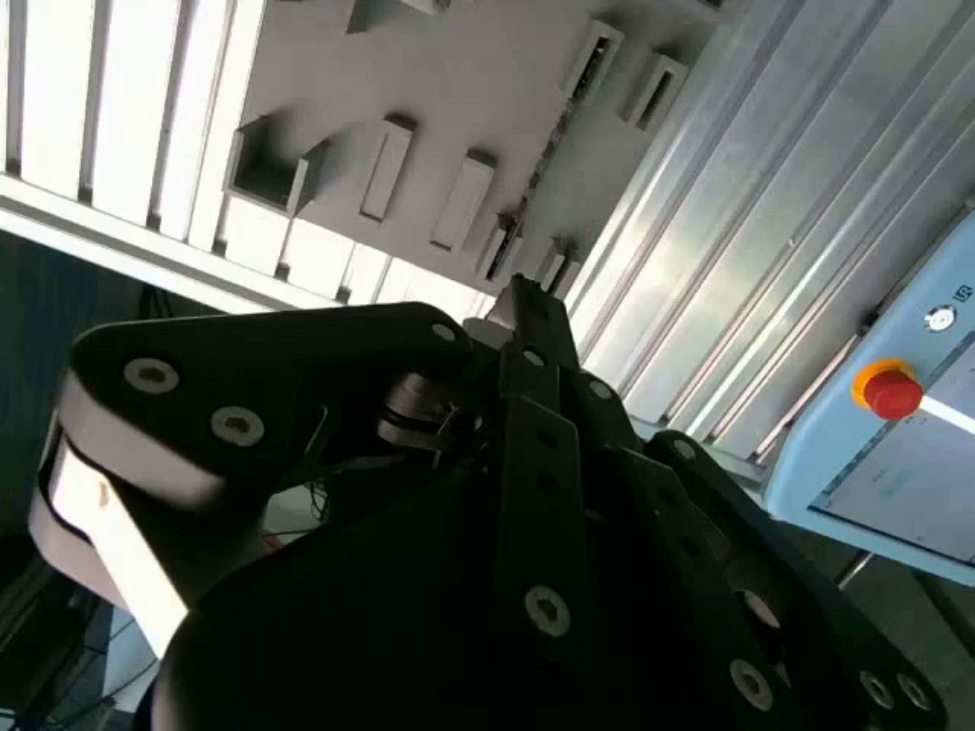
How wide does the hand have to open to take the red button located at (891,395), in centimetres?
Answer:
Looks like 3.0 centimetres.
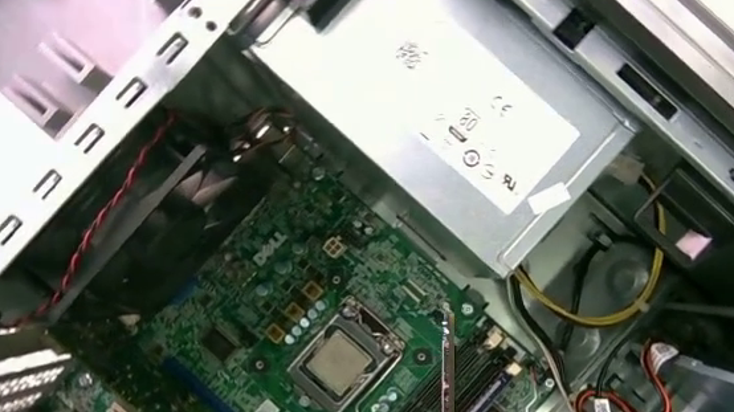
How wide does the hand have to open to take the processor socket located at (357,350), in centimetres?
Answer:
Looks like 4.7 centimetres.
